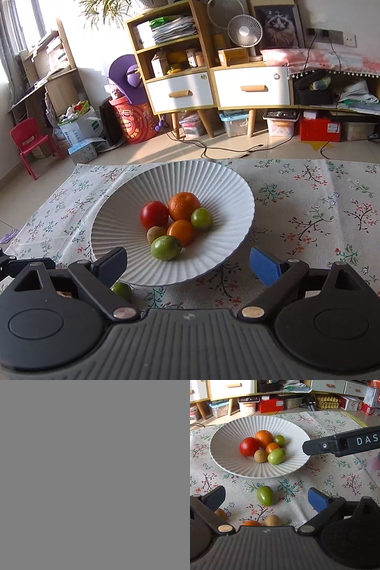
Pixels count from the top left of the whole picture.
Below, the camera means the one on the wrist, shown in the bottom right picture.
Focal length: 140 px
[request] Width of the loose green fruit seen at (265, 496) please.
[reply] 2.7 centimeters
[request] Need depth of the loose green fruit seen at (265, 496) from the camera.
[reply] 20.6 centimeters
